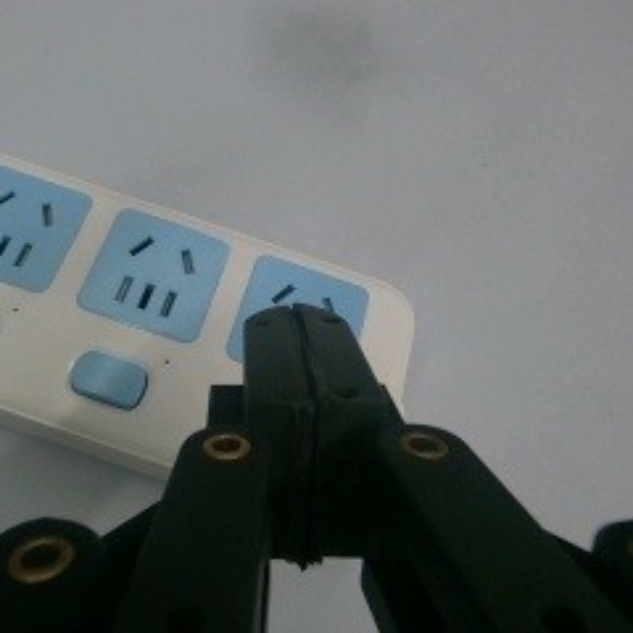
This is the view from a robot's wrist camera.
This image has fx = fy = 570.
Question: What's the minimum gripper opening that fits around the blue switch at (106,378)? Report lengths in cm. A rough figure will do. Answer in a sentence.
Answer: To grasp the blue switch at (106,378), the gripper must open about 1 cm.

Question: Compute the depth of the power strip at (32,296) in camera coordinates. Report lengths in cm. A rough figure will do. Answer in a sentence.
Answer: The distance from the camera to the power strip at (32,296) is 15 cm.

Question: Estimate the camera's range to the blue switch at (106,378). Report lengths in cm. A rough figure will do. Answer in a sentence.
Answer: The z-distance from the camera to the blue switch at (106,378) is 14 cm.

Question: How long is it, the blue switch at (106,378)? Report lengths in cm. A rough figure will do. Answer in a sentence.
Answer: Measured along its longest side, the blue switch at (106,378) is about 2 cm.

